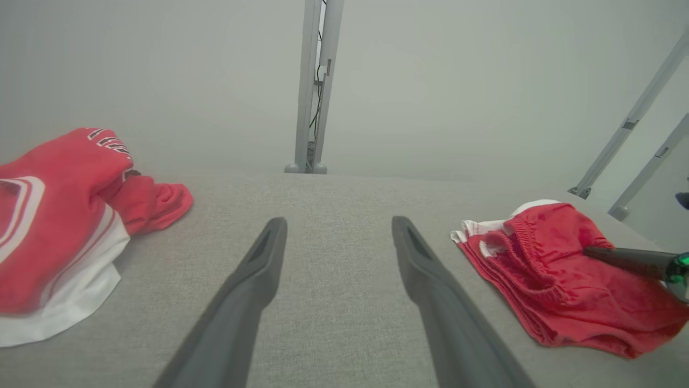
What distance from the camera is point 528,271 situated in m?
0.252

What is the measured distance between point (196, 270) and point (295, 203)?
0.140m

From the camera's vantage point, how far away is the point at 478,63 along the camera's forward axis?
24.99 inches

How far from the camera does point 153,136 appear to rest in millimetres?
596

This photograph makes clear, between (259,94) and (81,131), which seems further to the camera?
(259,94)

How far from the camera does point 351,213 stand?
340mm

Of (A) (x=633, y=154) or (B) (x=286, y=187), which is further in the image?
(A) (x=633, y=154)

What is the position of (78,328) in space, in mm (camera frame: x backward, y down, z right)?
(-177, 99, -186)

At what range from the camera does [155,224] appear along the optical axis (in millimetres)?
260

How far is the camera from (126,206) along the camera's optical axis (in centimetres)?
23.3

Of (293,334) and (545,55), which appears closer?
(293,334)

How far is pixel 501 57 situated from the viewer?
2.085 feet

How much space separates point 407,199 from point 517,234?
15.8 centimetres

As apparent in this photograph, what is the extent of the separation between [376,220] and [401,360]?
0.535ft

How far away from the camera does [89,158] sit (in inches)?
9.40

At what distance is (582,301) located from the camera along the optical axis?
219 mm

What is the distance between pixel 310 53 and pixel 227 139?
27.5 centimetres

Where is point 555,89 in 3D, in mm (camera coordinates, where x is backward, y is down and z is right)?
(-702, -264, 572)

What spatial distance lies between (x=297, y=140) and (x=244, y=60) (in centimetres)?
21.2

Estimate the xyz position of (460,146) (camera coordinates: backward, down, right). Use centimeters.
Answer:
(-76.6, -11.6, 33.6)

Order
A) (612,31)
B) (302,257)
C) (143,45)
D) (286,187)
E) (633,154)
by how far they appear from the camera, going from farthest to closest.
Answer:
(633,154) > (612,31) > (143,45) > (286,187) > (302,257)

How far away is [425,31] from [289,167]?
451 millimetres

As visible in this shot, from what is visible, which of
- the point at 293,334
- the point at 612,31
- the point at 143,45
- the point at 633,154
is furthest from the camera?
the point at 633,154
